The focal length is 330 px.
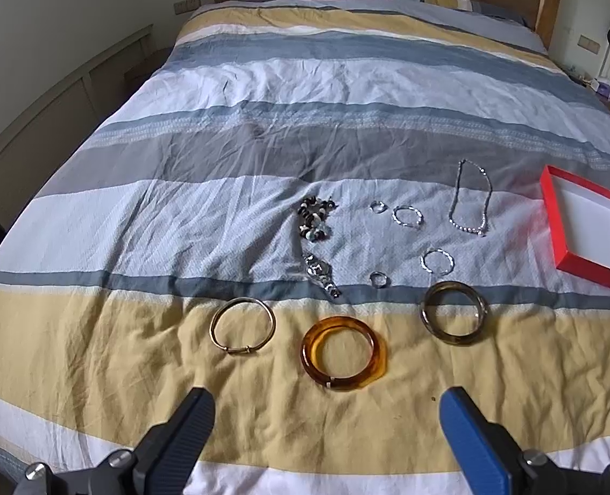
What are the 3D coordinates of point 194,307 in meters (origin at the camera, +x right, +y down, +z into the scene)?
(-0.124, 0.064, 0.352)

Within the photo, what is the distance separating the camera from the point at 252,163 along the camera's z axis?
1.645ft

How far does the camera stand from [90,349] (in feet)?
1.040

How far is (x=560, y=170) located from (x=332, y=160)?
393mm

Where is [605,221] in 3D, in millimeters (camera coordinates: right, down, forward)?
(521, -74, 402)

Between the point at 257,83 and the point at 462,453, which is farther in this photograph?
the point at 257,83

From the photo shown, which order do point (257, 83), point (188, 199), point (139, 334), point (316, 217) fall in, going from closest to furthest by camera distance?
point (139, 334) < point (316, 217) < point (188, 199) < point (257, 83)

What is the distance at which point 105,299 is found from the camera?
35.7 centimetres

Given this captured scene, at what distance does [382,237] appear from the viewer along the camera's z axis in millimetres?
393

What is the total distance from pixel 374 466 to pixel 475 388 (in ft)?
0.398

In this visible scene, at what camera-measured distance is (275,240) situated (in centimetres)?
39.8

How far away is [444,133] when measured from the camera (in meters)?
0.551

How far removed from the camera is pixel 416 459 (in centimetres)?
22.7

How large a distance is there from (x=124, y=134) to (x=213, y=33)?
29.48 inches

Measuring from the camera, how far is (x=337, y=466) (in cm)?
23.7

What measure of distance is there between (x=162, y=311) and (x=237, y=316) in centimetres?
9.1

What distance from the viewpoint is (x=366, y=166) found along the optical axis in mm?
489

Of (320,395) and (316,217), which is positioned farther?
(316,217)

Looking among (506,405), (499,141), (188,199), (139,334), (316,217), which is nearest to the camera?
(506,405)

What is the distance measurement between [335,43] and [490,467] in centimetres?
117.9

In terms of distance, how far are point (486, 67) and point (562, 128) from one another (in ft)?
1.268

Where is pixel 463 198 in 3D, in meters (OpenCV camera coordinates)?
(0.226, -0.078, 0.438)

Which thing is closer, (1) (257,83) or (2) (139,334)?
(2) (139,334)
